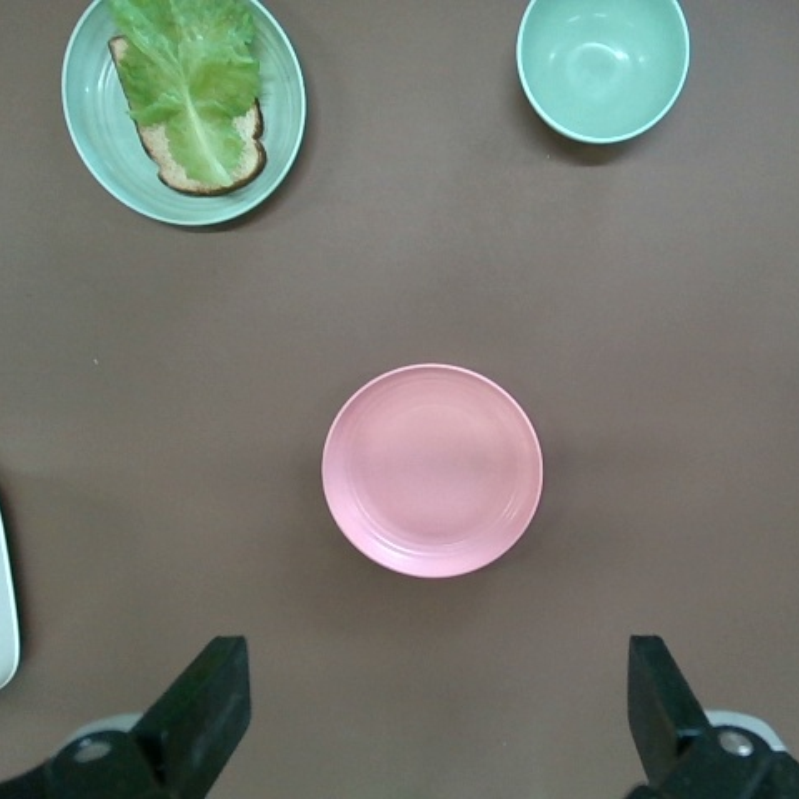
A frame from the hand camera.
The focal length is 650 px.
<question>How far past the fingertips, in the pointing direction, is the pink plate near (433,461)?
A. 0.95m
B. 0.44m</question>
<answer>B. 0.44m</answer>
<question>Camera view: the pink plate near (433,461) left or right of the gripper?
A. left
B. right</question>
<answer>A. left</answer>
